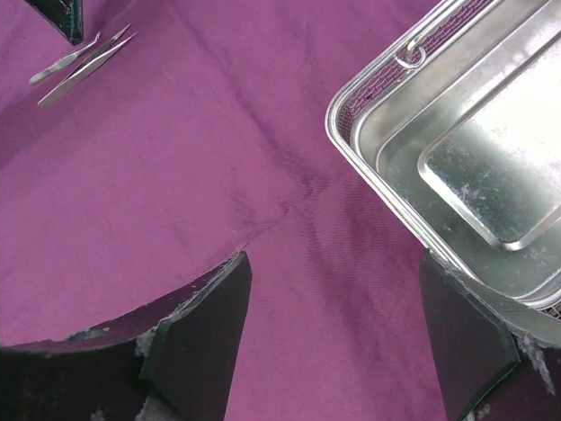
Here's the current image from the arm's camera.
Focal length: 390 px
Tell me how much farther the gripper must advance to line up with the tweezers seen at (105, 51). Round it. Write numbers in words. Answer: Thirty-two centimetres.
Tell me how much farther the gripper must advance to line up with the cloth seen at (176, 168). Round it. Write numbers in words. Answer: Seventeen centimetres.
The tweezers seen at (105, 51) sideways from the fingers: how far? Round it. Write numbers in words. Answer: Left twenty-five centimetres.
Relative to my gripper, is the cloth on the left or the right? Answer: Left.
